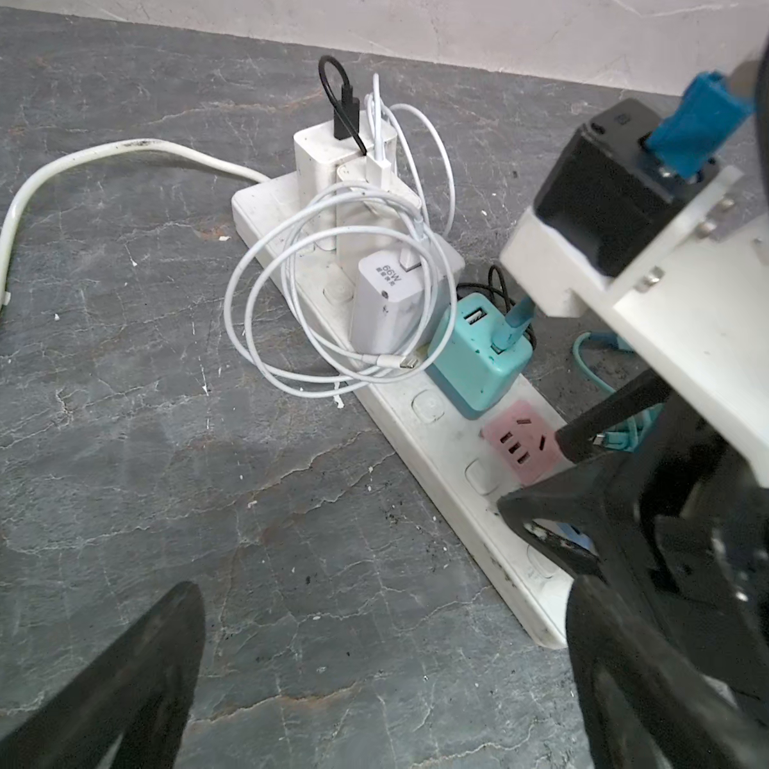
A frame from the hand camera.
[request] how much left or right till im lined up with the power strip
Measure in millimetres. Return JSON. Count right as positive.
[reply] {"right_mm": 29}
[request] How far should you strafe to line up with the teal plug located at (475, 372) in millimetres? Return JSON. Count right as positive.
[reply] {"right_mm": 42}
[request] how far do the fingers have to go forward to get to the teal plug located at (475, 372)
Measure in millimetres. Return JSON.
[reply] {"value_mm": 113}
